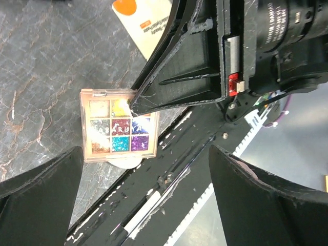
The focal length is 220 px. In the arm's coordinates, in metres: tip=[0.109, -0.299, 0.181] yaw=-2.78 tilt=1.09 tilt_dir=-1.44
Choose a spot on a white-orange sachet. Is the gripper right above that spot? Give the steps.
White-orange sachet: at (143, 20)
Spot straight below the gripper: (114, 153)
Gap right in the picture ≈ 0.064 m
Gap up in the picture ≈ 0.209 m
Picture right, in the arm's axes = (cos(yaw), sin(yaw)) = (cos(-2.78), sin(-2.78)) = (-0.935, -0.354)
Picture up, in the arm's axes = (-sin(yaw), cos(yaw)) = (0.354, -0.935)
Move = gap right * picture right + gap up * picture up = 0.064 * (-0.935, -0.354) + 0.209 * (0.354, -0.935) = (0.014, -0.218) m
Target = tip + move = (0.109, -0.299) + (0.014, -0.218) = (0.123, -0.517) m
Distance to move = sqrt(0.014^2 + (-0.218)^2) = 0.218 m
Lined up (within 0.02 m)? 0.218 >= 0.02, so no
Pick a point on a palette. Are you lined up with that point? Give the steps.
Palette: at (120, 130)
Spot straight below the gripper: (114, 153)
Gap right in the picture ≈ 0.001 m
Gap up in the picture ≈ 0.021 m
Picture right, in the arm's axes = (cos(yaw), sin(yaw)) = (cos(-2.78), sin(-2.78)) = (-0.935, -0.354)
Picture up, in the arm's axes = (-sin(yaw), cos(yaw)) = (0.354, -0.935)
Move = gap right * picture right + gap up * picture up = 0.001 * (-0.935, -0.354) + 0.021 * (0.354, -0.935) = (0.006, -0.020) m
Target = tip + move = (0.109, -0.299) + (0.006, -0.020) = (0.115, -0.319) m
Distance to move = sqrt(0.006^2 + (-0.020)^2) = 0.021 m
Lined up (within 0.02 m)? 0.021 >= 0.02, so no
